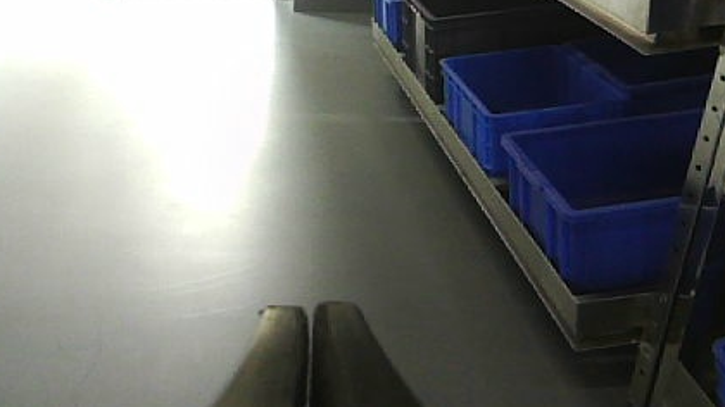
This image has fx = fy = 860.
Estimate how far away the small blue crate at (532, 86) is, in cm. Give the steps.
Real size ≈ 34.9 cm
Edge pixels: (456, 126), (580, 62)
Apparent size = sqrt((580 - 456)^2 + (126 - 62)^2) = 140 px
Depth = focal length * real size / apparent size = 860 * 34.9 / 140 = 214.4 cm
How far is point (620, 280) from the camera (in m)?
1.484
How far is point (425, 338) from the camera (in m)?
1.700
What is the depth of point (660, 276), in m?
1.466
